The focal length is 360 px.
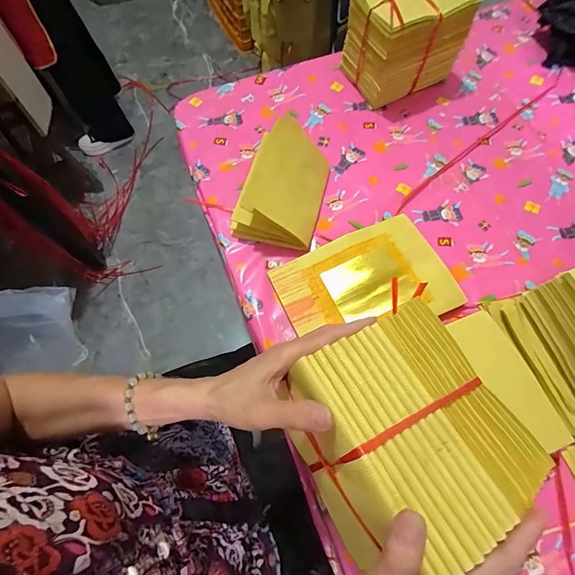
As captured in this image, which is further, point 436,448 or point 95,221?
point 95,221

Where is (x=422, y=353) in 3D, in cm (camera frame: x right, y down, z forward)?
(10.9, 5.4, 29.1)

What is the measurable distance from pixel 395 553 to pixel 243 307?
341 millimetres

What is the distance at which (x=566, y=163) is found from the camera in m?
0.588

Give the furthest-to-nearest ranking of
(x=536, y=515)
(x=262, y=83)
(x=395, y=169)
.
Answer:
(x=262, y=83), (x=395, y=169), (x=536, y=515)

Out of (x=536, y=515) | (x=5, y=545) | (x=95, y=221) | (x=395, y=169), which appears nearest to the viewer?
(x=5, y=545)

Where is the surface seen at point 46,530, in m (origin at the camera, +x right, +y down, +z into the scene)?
(-0.140, 0.141, 0.209)

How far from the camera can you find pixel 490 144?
0.603 m

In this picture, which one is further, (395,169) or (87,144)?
(87,144)

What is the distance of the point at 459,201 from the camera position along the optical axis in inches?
22.23

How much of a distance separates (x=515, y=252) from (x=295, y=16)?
1.186m

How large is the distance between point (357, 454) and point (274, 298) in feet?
0.936

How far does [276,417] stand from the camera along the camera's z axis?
0.260 m

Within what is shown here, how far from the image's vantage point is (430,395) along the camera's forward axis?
0.272 meters

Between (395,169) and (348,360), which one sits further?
(395,169)

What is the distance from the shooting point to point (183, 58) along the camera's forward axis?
5.809ft

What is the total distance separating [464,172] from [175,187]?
117.7 centimetres

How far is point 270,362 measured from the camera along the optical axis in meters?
0.290

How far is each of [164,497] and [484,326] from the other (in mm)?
397

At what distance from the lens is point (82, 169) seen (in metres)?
1.470

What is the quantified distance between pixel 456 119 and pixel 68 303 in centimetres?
89.8

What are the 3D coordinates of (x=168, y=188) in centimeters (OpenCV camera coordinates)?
(-48.6, -40.3, 146.9)

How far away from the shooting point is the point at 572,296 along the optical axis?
0.392m
